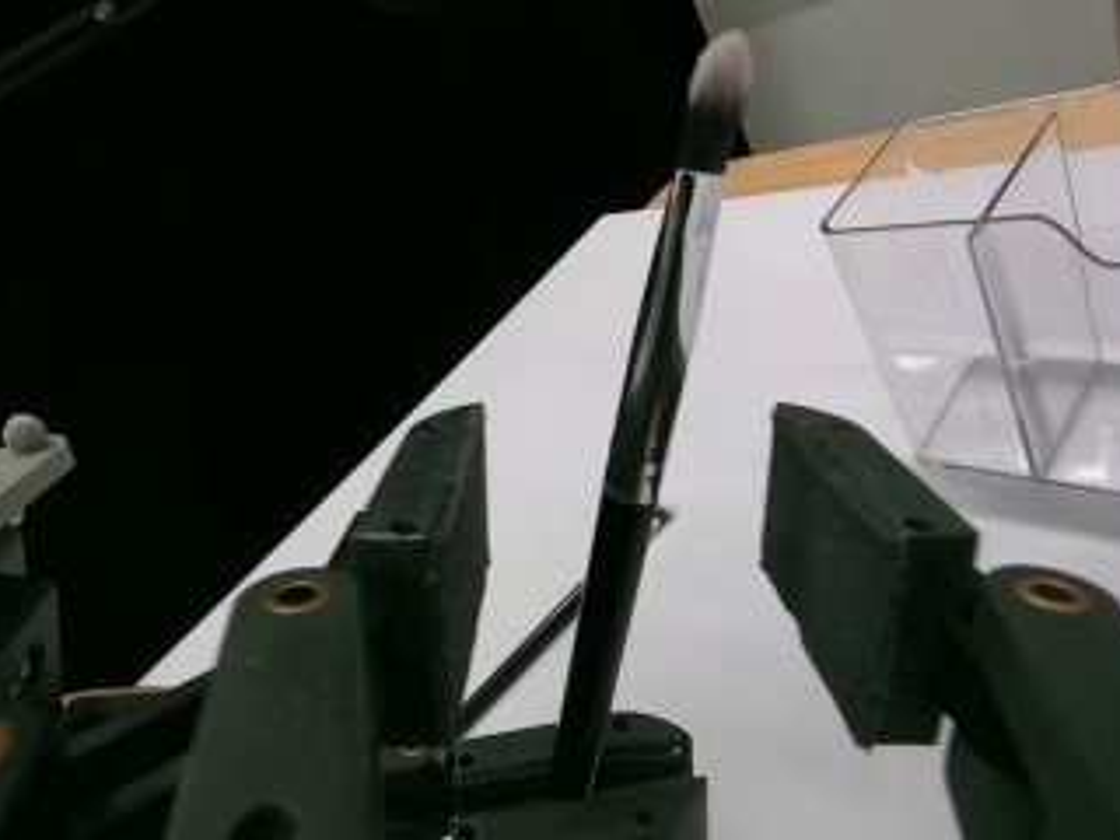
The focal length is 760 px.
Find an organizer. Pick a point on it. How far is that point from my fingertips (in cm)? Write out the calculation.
Where the fingertips would meet: pixel (625, 463), depth: about 11.2 cm
Organizer: pixel (1076, 264), depth: about 17.8 cm
Forward = object depth - fingertip depth = 17.8 - 11.2 = 6.6 cm
Right of the fingertips: about 11.1 cm
Down from the fingertips: about -4.3 cm
Distance = sqrt(forward^2 + right^2 + down^2) = sqrt(6.6^2 + 11.1^2 + (-4.3)^2) = 13.6 cm
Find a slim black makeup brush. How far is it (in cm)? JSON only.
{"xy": [722, 64], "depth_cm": 7.5}
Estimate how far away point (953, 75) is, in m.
1.350
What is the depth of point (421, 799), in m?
0.130
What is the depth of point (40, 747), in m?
0.050
